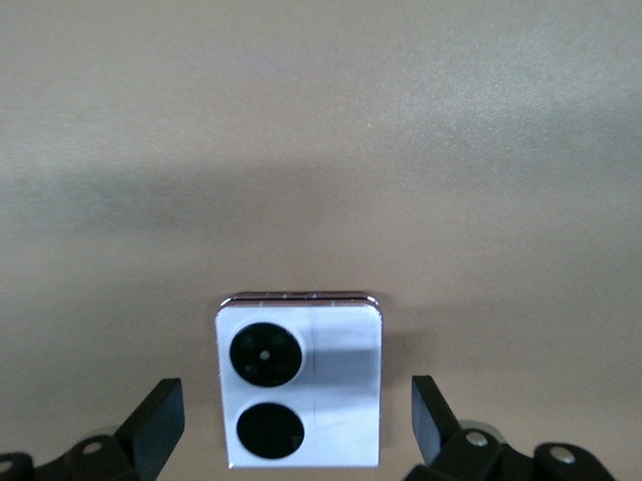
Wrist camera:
The spot at x=38, y=212 appears at a camera distance of 17cm.
The range from the camera to the brown table at x=321, y=149 is 16cm.
Looking at the spot at x=499, y=82 and the spot at x=79, y=426, the one further back is the spot at x=79, y=426.
